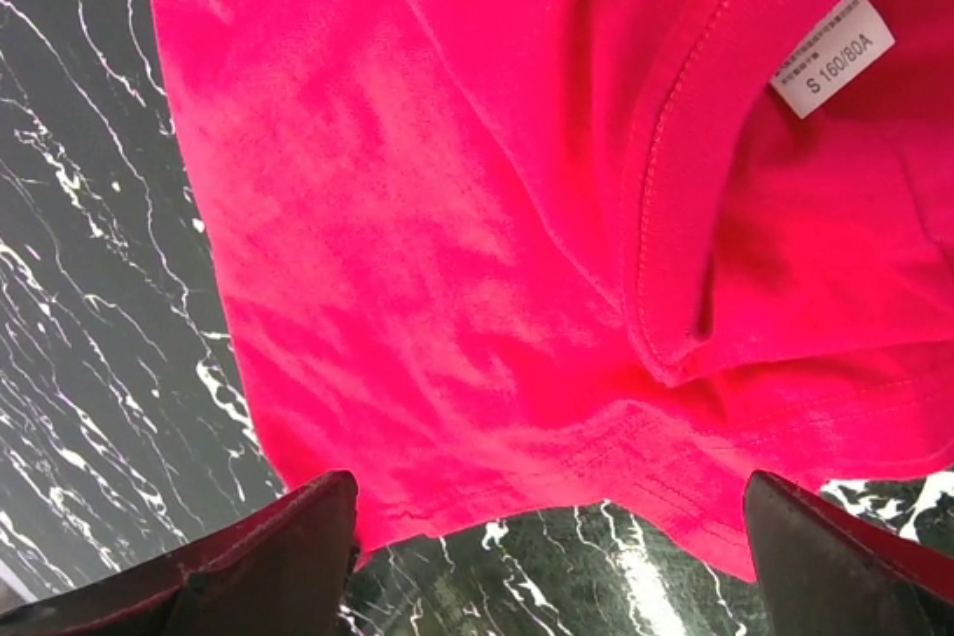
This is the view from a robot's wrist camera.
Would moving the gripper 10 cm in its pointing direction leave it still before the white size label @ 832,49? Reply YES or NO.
NO
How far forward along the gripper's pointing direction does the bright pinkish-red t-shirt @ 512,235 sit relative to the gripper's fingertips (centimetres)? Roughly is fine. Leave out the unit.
9
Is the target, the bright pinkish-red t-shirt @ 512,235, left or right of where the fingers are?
left
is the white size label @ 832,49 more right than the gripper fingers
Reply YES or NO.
YES
